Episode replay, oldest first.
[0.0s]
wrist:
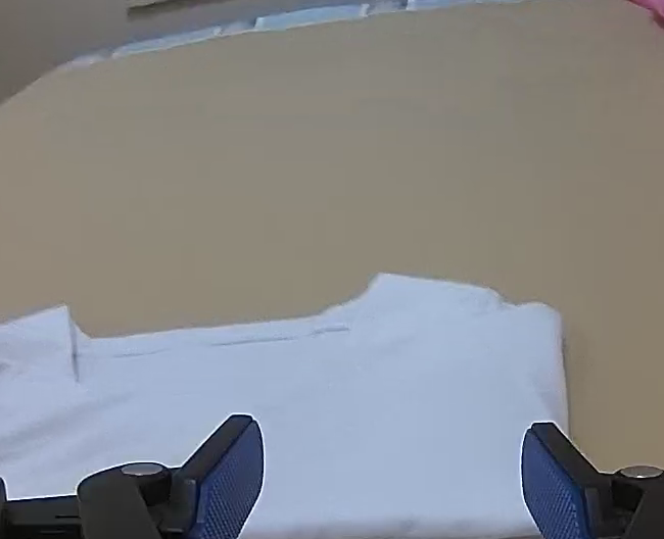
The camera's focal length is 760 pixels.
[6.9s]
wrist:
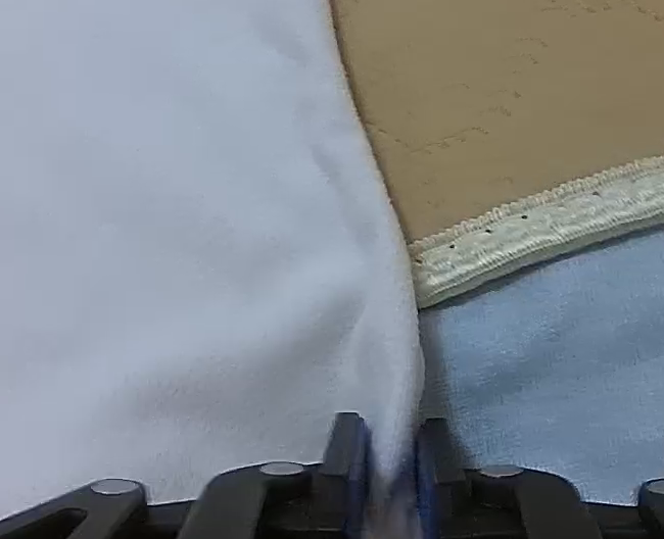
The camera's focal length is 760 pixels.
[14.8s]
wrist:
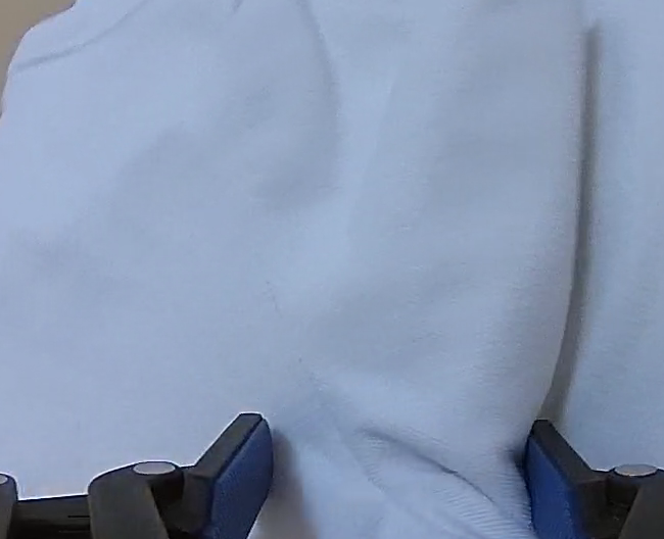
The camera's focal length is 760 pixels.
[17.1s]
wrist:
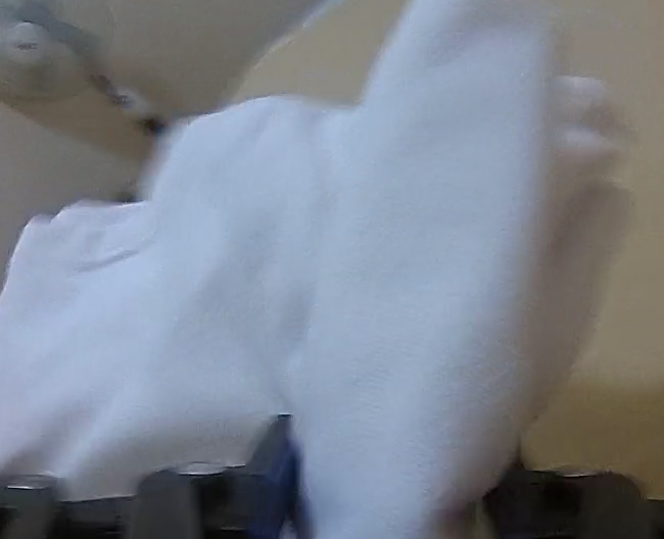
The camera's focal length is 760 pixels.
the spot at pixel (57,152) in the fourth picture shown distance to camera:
2.156 meters
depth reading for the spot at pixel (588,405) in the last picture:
0.356 meters
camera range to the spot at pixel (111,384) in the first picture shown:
0.485 meters
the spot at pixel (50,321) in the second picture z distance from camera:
0.185 meters
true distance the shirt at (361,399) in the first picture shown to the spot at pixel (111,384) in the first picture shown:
0.181 meters
